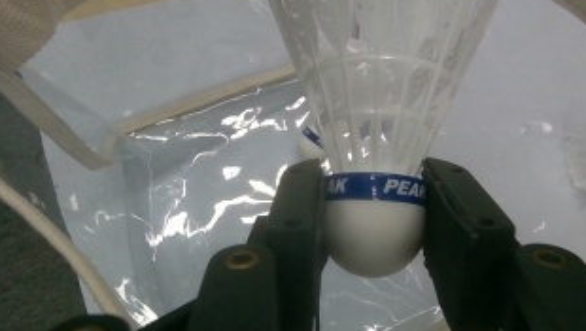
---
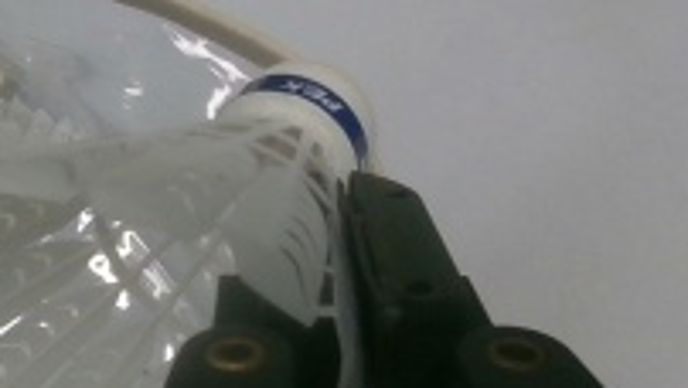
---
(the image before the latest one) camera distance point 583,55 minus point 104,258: 2.3 inches
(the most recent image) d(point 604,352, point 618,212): 3.0 inches
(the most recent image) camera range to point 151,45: 14.6 inches
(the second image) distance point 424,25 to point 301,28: 2.8 inches
